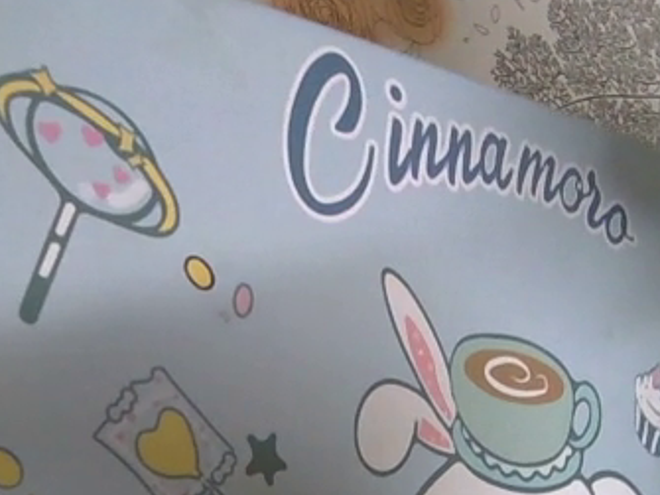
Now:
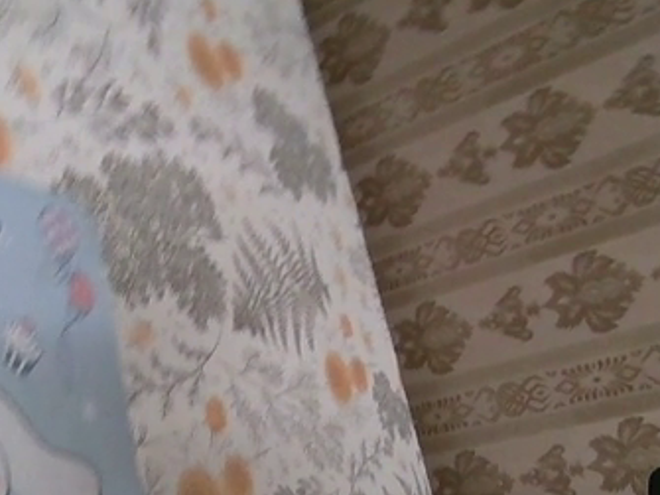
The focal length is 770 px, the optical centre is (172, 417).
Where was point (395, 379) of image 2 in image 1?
out of view
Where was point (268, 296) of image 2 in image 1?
out of view
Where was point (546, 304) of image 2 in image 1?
out of view
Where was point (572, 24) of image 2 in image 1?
out of view
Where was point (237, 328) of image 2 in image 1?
out of view
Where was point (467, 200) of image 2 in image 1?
out of view
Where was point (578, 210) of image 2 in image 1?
out of view
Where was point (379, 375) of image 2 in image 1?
out of view
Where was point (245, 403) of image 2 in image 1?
out of view
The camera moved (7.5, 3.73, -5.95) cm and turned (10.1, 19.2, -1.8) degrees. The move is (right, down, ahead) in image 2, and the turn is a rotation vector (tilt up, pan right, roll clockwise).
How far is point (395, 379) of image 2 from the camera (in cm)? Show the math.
Same point in image 1: out of view, so can't triangulate
Depth by eye ≈ 65.8 cm
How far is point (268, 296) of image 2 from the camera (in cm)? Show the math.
Same point in image 1: out of view, so can't triangulate
Depth by eye ≈ 50.7 cm
